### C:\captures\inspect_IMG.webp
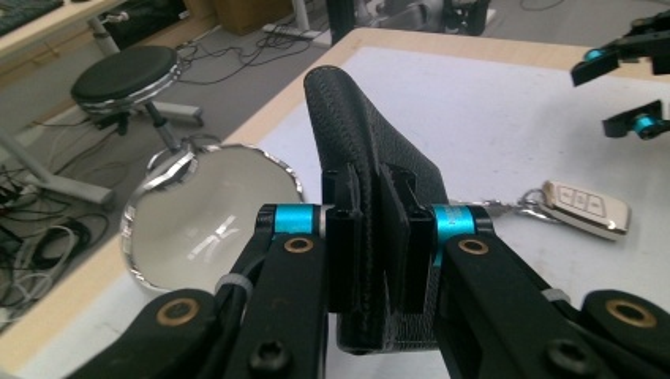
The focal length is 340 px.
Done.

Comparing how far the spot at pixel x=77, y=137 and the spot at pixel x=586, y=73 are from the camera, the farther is the spot at pixel x=77, y=137.
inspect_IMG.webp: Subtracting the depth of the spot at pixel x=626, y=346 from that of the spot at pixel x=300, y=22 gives 200.7 centimetres.
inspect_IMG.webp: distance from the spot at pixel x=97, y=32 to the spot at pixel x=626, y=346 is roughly 185.7 centimetres
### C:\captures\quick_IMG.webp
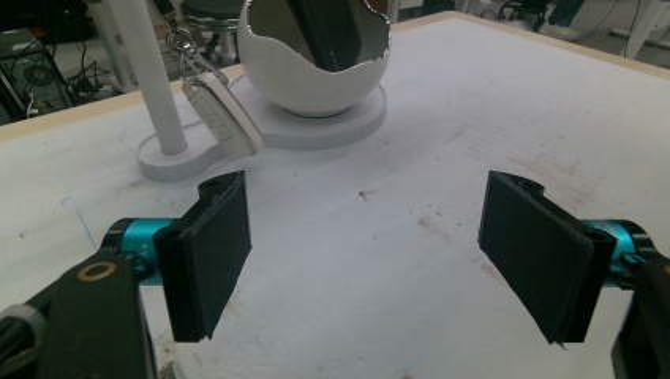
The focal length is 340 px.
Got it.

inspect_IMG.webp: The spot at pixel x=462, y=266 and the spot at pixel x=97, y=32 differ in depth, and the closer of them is the spot at pixel x=462, y=266.
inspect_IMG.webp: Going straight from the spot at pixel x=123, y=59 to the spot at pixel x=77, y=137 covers 102.2 centimetres.
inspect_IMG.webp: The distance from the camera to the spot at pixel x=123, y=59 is 105.7 centimetres.
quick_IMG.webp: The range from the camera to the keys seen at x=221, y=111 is 24.2 centimetres.
